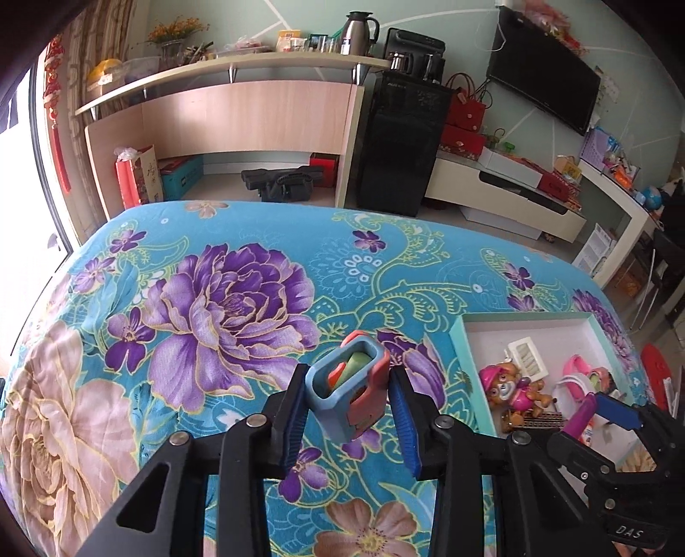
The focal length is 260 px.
- depth separation the spot at [178, 406] to the spot at [171, 256]: 0.109 metres
- depth separation the spot at [405, 340] to the spot at [408, 260]: 0.072 metres
- depth separation the spot at [369, 459] to the spot at [454, 334]: 0.083 metres
- the spot at [554, 396] depth from viewpoint: 0.213 metres
- Euclidean the spot at [369, 459]–the spot at [554, 396]: 0.219 metres
